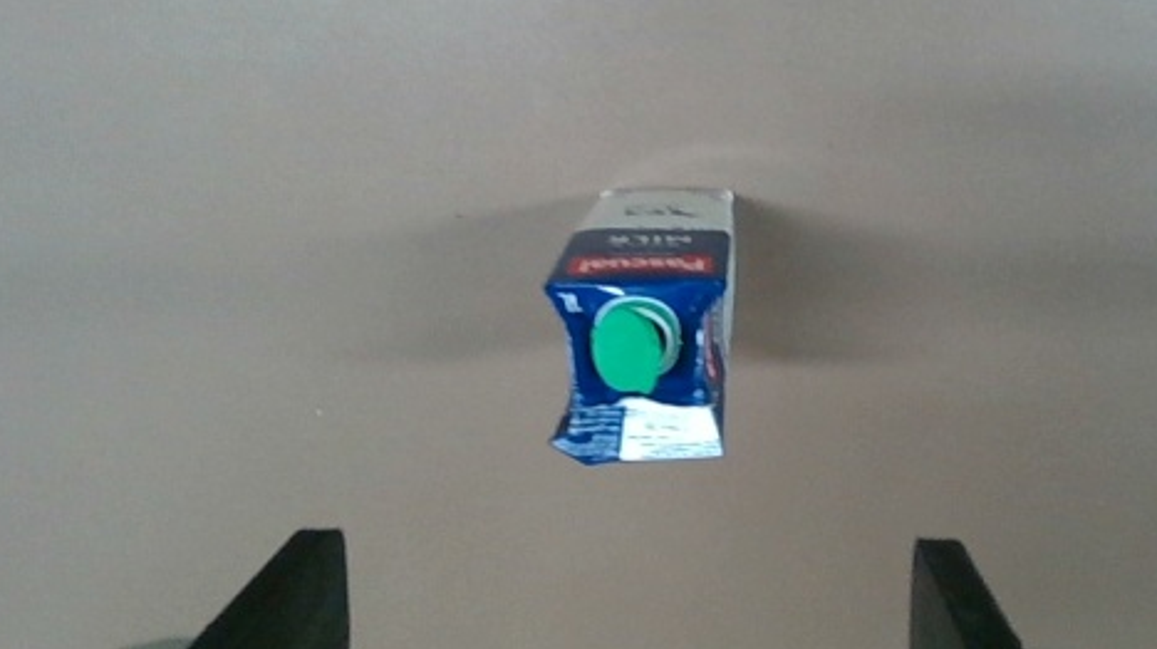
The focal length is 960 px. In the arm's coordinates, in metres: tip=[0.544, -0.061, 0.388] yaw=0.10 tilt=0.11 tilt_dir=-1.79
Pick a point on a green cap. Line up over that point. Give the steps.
Green cap: at (637, 330)
Spot straight below the gripper: (683, 286)
Error right in the picture ≈ -0.015 m
Error up in the picture ≈ -0.013 m
Picture right, in the arm's axes = (cos(yaw), sin(yaw)) = (cos(0.10), sin(0.10)) = (0.995, 0.100)
Picture up, in the arm's axes = (-sin(yaw), cos(yaw)) = (-0.100, 0.995)
Move = error right · picture right + error up · picture up = -0.015 · (0.995, 0.100) + (-0.013) · (-0.100, 0.995) = (-0.014, -0.014) m
Target = tip + move = (0.544, -0.061) + (-0.014, -0.014) = (0.530, -0.075) m
Distance to move = √((-0.014)² + (-0.014)²) = 0.01980 m
Lined up to begin with (within 0.02 m)? 0.01980 < 0.02, so yes
